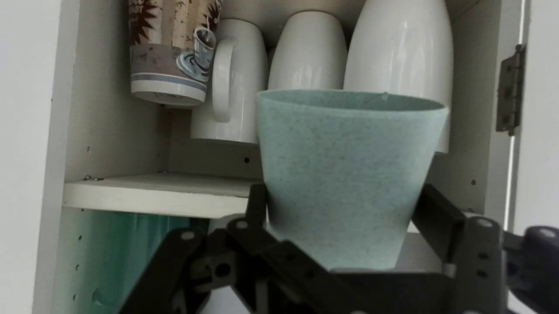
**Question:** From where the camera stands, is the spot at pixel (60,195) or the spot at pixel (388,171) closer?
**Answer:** the spot at pixel (388,171)

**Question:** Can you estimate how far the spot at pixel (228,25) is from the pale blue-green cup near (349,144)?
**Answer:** 31.6 cm

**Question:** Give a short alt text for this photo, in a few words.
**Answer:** Gripper holding a cup at a cupboard

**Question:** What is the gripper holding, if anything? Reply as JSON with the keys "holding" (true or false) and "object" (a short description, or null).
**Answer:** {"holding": true, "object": "pale blue-green cup"}

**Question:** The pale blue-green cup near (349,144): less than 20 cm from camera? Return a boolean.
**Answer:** true

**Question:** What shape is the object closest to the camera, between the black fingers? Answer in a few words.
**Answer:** Tapered, with a round rim

